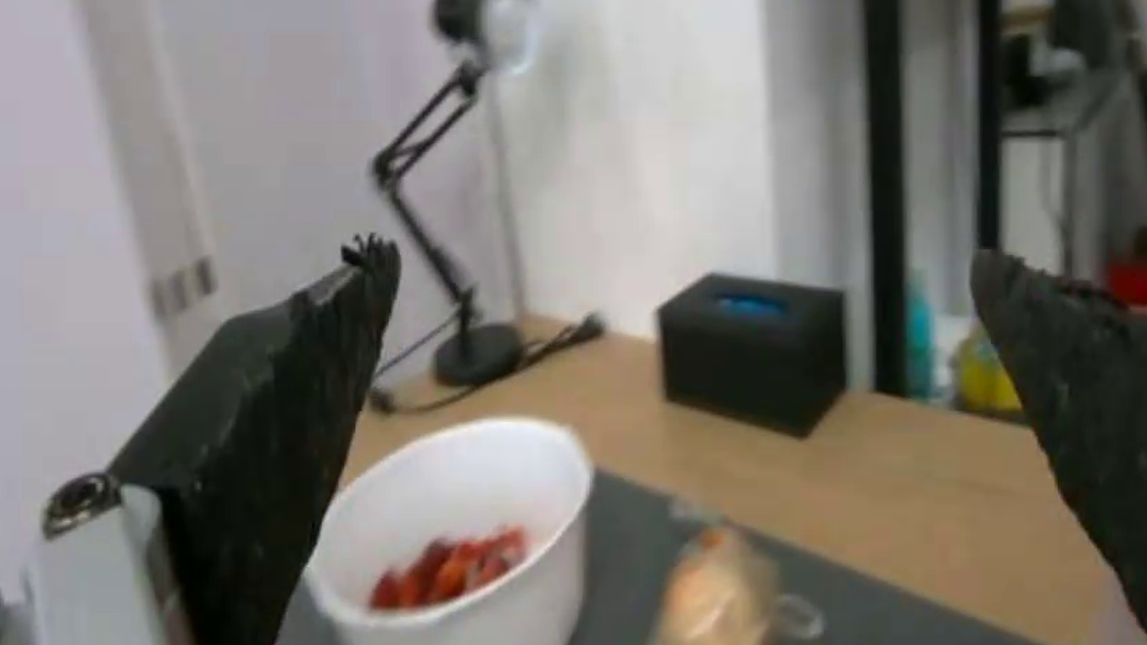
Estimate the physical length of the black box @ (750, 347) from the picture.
8.7 inches
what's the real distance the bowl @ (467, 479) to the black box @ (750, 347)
12.8 inches
